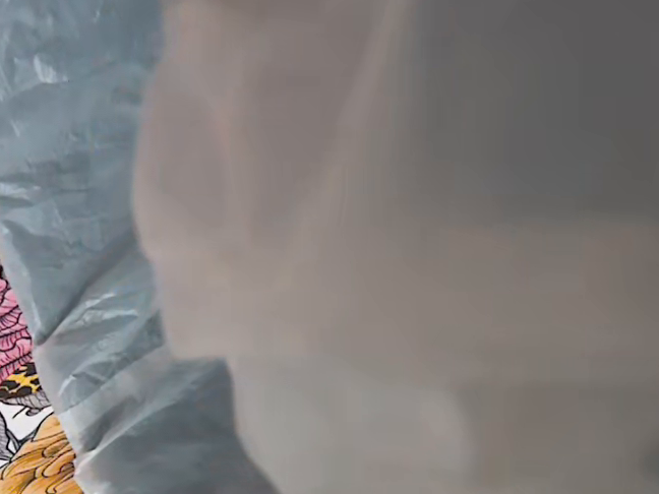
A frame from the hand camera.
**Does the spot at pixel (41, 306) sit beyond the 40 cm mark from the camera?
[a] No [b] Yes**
a

